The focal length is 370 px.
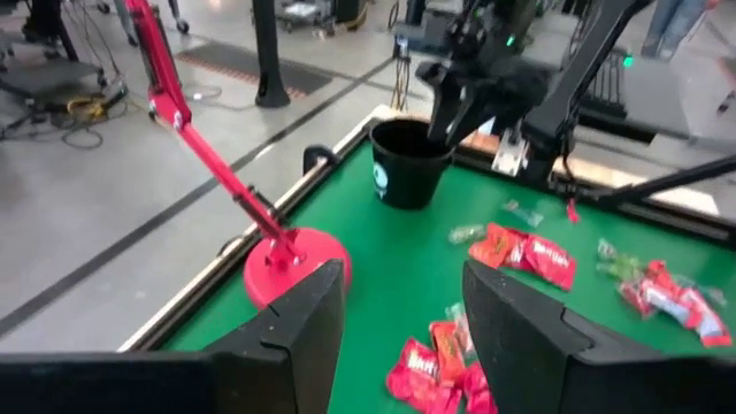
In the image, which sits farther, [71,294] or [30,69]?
[30,69]

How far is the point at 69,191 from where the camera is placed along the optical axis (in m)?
1.897

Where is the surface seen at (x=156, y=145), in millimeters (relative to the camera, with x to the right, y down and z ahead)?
(-1317, -401, 2274)

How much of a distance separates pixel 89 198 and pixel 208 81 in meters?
1.526

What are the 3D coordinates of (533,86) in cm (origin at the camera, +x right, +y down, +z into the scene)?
(17.8, -13.7, 40.9)

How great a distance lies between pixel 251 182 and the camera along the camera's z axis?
6.743 feet

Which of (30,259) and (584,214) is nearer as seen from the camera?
(584,214)

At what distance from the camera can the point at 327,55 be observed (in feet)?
11.947

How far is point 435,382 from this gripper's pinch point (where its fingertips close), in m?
0.365

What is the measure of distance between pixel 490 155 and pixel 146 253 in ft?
4.968

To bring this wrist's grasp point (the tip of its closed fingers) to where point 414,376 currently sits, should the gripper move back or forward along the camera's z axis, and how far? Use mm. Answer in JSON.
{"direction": "forward", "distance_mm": 316}

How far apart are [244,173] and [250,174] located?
1.43 inches

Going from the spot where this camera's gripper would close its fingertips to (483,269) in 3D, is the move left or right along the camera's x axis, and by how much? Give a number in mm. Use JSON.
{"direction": "right", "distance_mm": 19}

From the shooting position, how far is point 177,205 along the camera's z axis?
6.150 ft

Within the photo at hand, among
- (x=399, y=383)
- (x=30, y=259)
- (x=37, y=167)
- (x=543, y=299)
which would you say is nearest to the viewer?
(x=543, y=299)

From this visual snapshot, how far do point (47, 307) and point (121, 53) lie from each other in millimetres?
2732

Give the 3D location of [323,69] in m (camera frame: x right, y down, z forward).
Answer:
(-0.430, -1.273, 3.355)

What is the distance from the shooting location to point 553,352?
63 millimetres

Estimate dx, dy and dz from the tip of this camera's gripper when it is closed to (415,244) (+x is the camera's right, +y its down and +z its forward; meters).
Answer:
(0.061, 0.035, 0.493)

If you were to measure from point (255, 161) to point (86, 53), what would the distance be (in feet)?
7.002

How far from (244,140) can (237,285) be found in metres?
2.041

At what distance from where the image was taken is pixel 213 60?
3352 mm

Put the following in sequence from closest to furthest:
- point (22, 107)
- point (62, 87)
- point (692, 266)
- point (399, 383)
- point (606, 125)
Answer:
1. point (399, 383)
2. point (692, 266)
3. point (606, 125)
4. point (22, 107)
5. point (62, 87)

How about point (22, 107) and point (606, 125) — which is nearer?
point (606, 125)

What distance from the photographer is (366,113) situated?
275.8 centimetres

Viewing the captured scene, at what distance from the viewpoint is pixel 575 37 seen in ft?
3.625

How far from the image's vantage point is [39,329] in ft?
4.343
